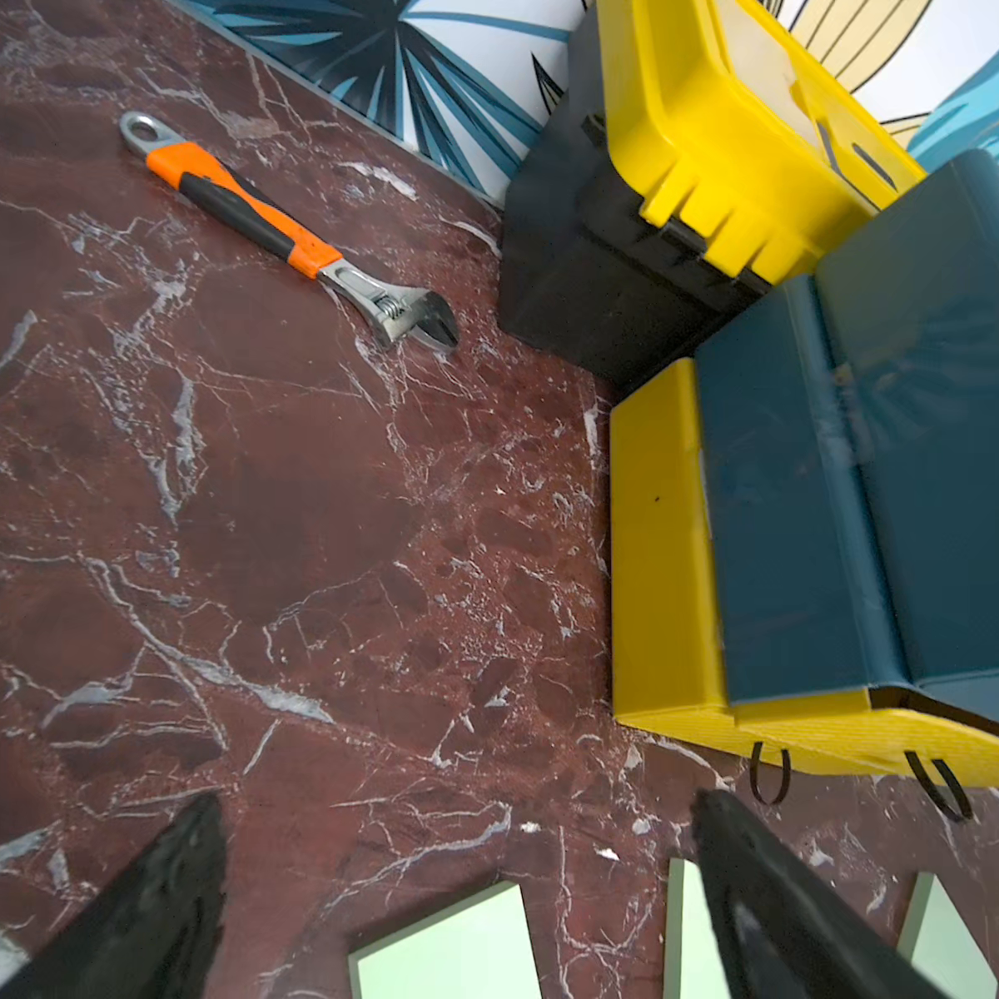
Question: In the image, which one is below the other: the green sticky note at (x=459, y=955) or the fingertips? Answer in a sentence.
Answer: In the image, the green sticky note at (x=459, y=955) is below the fingertips.

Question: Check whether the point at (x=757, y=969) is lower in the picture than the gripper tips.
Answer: Yes.

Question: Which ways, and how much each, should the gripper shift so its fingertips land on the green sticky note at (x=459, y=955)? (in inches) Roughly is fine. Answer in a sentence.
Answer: Your fingertips get to the green sticky note at (x=459, y=955) if you move the hand 0in to the left, 7in down and 2in forward.

